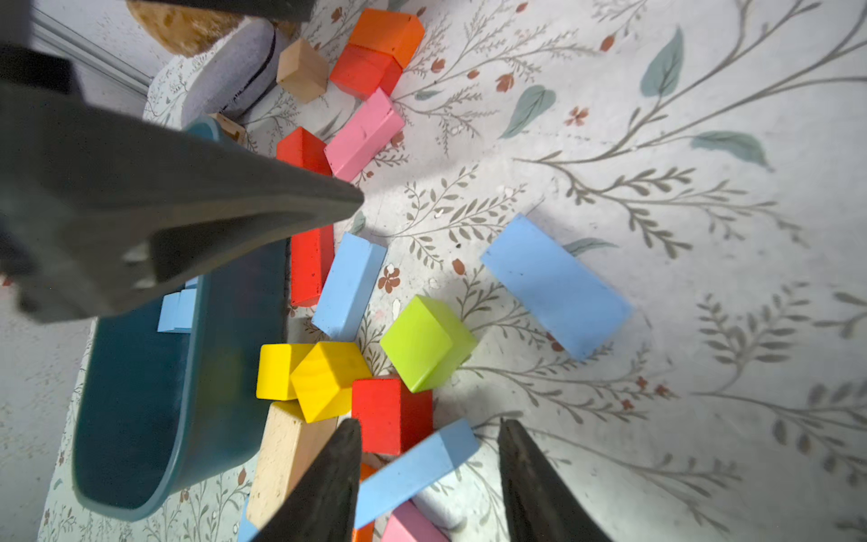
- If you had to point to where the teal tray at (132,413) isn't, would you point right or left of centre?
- right
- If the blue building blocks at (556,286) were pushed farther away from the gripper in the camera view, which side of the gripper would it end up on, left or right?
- right
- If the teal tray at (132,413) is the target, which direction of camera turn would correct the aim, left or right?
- left
